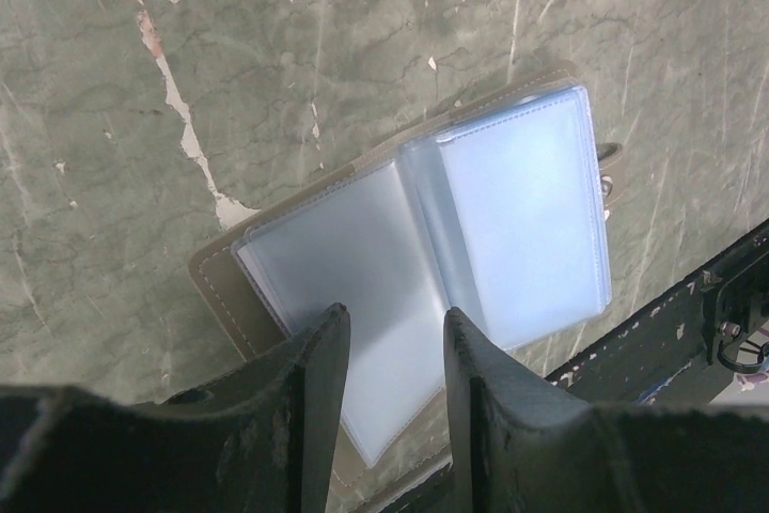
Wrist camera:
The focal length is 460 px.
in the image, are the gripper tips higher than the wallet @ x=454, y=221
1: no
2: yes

1

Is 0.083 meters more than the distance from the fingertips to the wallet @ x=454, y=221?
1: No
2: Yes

2

